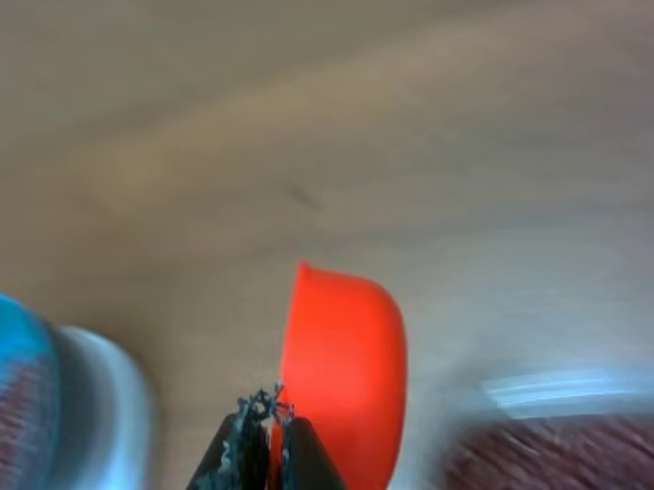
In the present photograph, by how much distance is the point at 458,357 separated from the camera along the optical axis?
1.005 feet

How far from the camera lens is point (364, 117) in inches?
15.60

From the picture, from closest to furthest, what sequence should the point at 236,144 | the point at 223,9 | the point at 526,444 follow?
the point at 526,444 < the point at 223,9 < the point at 236,144

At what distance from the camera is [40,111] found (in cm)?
48.1

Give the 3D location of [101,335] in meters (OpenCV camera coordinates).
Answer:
(-0.182, 0.073, 0.419)

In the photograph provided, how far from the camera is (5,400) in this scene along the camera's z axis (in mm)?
369

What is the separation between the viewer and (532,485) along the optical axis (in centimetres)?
23.8

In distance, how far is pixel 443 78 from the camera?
1.252 ft

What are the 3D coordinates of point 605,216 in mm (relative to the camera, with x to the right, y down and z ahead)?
(151, -15, 305)

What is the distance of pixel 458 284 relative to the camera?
32.2cm

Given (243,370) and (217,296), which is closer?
(243,370)

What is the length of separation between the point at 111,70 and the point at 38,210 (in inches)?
6.95

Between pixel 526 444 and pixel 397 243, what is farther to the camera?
pixel 397 243

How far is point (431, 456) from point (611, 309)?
0.120 meters

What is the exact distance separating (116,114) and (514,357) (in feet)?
1.307

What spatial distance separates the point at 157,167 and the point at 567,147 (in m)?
0.324

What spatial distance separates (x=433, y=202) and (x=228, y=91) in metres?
0.217

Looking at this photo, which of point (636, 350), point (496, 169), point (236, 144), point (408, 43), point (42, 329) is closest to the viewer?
point (636, 350)

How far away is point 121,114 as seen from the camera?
488mm

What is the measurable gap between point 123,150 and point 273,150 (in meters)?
0.171

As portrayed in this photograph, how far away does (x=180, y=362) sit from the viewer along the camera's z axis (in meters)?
0.379

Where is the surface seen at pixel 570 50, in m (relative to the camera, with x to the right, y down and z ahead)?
(0.153, -0.123, 0.352)

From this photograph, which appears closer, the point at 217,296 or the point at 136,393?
the point at 136,393
